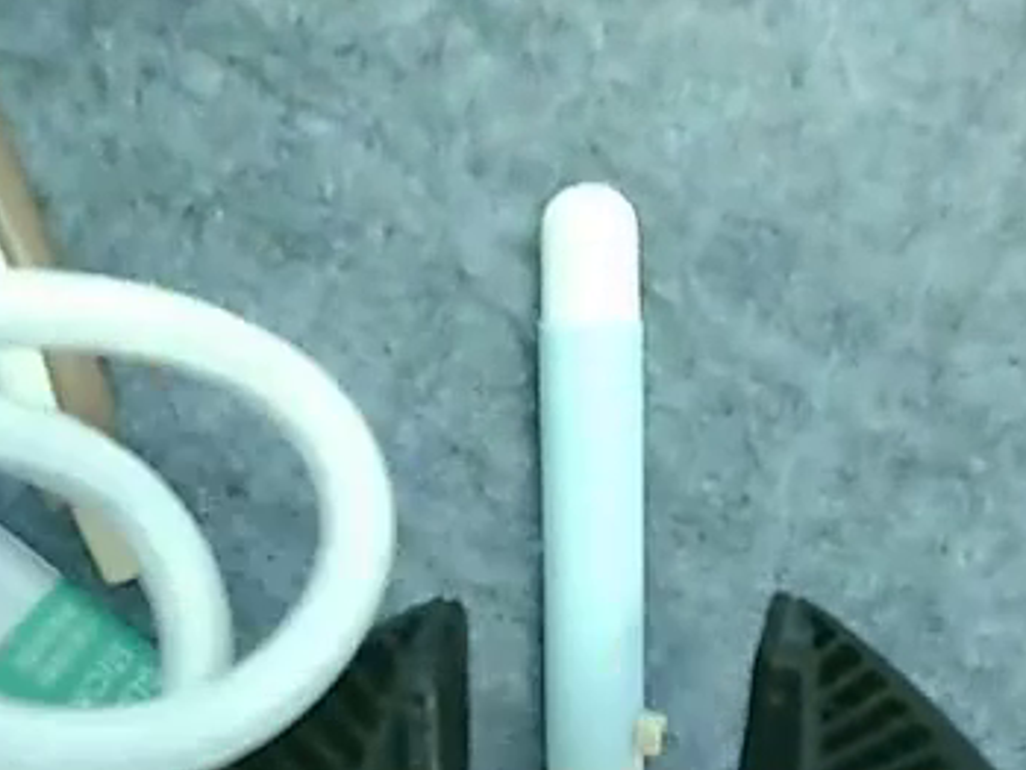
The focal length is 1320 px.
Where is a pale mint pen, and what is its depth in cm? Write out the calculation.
Location: (589, 421)
Edge pixels: (544, 640), (644, 638)
Size in pixels = sqrt((644 - 544)^2 + (640 - 638)^2) = 100 px
Real size: about 1.2 cm
Depth = focal length * real size / size in pixels = 1320 * 1.2 / 100 = 15.8 cm
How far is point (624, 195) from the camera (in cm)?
15.7
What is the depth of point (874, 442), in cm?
16.4
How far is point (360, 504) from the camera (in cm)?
10.2
